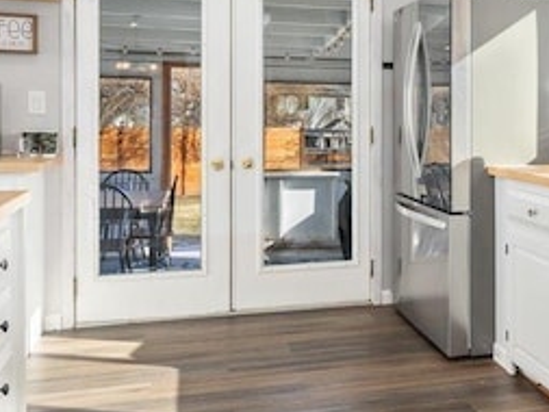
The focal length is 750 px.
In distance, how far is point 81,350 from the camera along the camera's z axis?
4045mm

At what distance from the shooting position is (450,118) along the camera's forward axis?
11.7 ft

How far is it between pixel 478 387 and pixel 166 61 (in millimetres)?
2560

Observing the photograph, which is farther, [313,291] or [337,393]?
[313,291]

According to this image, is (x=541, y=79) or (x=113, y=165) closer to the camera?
(x=541, y=79)

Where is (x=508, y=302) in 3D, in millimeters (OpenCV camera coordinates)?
(1073, 445, 3332)

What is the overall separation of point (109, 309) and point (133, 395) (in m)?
1.27

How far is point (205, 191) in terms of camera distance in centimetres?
457

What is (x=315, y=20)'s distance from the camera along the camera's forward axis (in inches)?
182

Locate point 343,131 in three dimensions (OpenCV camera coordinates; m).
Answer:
(0.44, -0.47, 4.68)

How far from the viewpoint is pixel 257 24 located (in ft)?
15.0

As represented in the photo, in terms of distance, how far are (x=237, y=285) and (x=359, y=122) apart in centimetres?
124

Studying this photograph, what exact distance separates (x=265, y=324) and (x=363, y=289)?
2.35ft

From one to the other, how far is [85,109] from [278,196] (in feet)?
3.89

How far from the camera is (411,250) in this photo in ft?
13.7

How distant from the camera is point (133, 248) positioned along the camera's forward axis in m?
4.55

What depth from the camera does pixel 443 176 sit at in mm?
3653

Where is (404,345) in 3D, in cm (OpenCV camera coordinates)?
(68, 72, 386)

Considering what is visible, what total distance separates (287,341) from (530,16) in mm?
2091

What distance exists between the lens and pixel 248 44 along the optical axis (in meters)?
4.56

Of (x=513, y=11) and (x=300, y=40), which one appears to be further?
(x=300, y=40)
